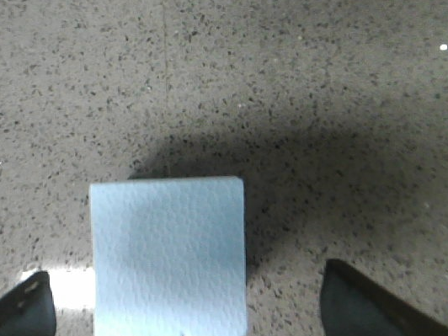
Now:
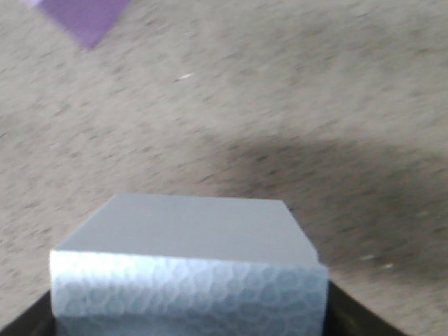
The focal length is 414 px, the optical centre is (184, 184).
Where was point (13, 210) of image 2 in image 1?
out of view
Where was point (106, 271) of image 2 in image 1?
moved
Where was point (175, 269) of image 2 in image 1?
moved
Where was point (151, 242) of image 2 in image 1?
moved
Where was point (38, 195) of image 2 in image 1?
out of view
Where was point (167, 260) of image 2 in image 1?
moved
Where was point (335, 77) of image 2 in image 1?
[26, 25]
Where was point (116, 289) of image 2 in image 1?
moved
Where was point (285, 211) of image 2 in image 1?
moved
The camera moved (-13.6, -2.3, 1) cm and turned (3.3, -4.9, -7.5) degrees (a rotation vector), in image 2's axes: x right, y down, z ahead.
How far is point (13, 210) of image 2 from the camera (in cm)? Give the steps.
In image 1: out of view, so can't triangulate
Estimated depth ≈ 25.6 cm
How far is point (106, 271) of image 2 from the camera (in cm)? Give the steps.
In image 1: it moved, so can't triangulate
Estimated depth ≈ 9.2 cm
